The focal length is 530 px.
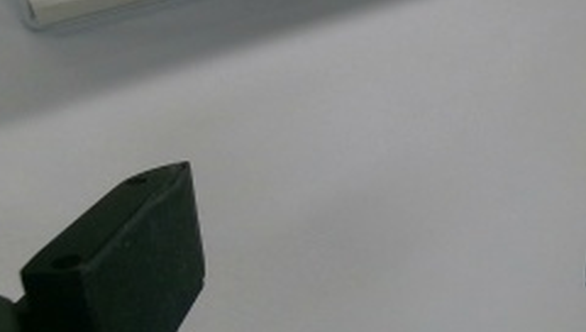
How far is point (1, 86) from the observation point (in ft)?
0.82

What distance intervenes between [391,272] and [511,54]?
0.506ft

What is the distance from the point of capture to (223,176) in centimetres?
23.3

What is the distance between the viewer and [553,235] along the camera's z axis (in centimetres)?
23.0

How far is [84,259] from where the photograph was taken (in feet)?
0.25

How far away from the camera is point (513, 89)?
277 millimetres

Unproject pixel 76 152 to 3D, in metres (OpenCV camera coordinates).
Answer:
(-0.088, -0.005, 0.234)

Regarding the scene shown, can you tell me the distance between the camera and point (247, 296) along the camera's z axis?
20.5 cm

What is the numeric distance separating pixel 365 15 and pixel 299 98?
0.07m

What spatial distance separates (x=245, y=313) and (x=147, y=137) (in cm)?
9.0

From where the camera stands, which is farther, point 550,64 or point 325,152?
point 550,64

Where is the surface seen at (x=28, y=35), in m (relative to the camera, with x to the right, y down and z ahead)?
(-0.120, -0.059, 0.266)

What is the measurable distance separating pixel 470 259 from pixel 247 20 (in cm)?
16.4

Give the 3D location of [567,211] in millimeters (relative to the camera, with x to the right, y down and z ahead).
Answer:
(131, 21, 238)

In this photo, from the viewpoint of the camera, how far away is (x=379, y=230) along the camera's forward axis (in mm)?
225

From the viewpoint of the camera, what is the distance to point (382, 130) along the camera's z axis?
254 millimetres

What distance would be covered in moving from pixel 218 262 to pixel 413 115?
0.392 ft

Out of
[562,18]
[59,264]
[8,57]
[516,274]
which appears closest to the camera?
[59,264]

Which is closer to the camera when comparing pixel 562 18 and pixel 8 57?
pixel 8 57

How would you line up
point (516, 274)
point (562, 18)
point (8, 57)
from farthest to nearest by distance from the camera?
point (562, 18) → point (8, 57) → point (516, 274)

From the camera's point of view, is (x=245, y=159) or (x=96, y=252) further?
(x=245, y=159)

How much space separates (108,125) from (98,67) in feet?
0.11

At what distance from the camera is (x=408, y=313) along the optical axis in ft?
0.67
